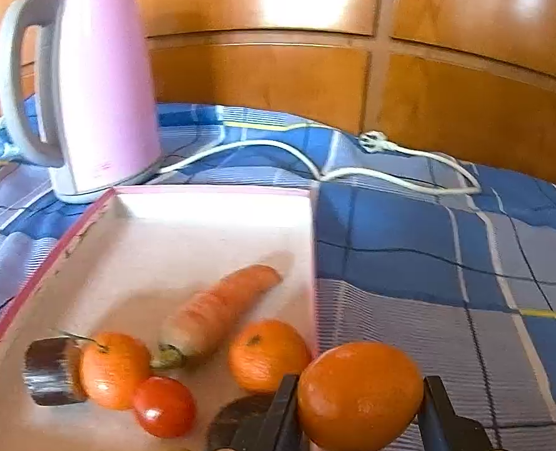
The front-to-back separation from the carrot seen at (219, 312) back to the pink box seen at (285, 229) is 11.6 cm.
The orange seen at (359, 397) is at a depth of 9.1 cm.
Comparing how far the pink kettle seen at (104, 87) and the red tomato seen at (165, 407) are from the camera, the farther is the pink kettle.
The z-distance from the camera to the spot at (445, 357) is 20.6 cm.
